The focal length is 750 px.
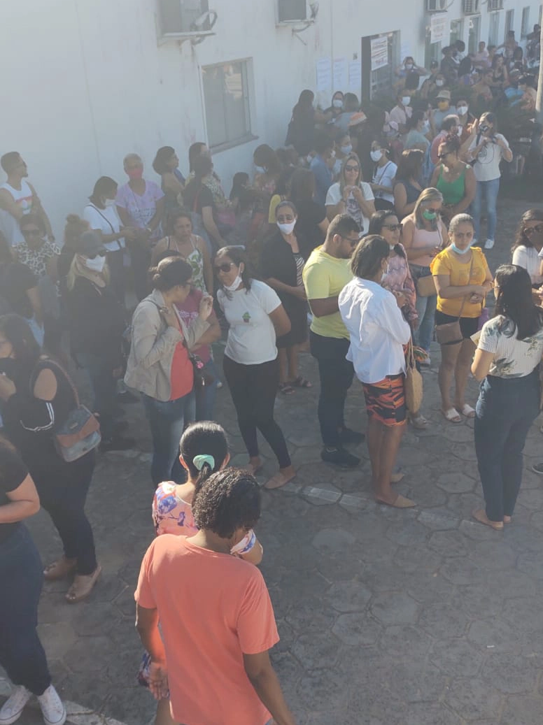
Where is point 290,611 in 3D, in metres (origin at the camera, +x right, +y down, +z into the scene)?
(0.11, 1.38, 4.06)

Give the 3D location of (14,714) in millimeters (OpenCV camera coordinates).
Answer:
(-1228, 1684, 3485)

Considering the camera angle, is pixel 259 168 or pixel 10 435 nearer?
pixel 10 435

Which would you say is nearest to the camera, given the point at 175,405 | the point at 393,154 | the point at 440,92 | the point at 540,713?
the point at 540,713

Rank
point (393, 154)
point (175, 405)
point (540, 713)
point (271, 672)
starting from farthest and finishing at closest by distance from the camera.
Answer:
point (393, 154) > point (175, 405) > point (540, 713) > point (271, 672)

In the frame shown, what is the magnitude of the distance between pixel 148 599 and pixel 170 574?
0.84 ft

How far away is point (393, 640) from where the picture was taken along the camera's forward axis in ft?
12.5

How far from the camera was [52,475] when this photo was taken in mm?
3878

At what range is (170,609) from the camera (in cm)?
233

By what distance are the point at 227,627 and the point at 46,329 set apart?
14.7 ft

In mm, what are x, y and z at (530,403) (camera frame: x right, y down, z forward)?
(1464, 232, 4195)

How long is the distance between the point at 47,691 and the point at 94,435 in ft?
4.10

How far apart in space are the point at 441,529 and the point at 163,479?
1816mm

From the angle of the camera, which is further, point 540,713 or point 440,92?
point 440,92

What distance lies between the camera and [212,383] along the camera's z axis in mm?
4903

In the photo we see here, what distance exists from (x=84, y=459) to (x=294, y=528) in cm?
151

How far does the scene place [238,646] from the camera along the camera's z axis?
7.53 ft

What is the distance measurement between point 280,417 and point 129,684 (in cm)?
292

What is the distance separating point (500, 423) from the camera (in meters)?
4.26

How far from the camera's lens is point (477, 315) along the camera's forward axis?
5.53 metres

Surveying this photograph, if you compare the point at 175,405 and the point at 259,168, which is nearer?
the point at 175,405

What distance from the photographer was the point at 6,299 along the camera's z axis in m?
5.69

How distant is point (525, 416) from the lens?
425 centimetres
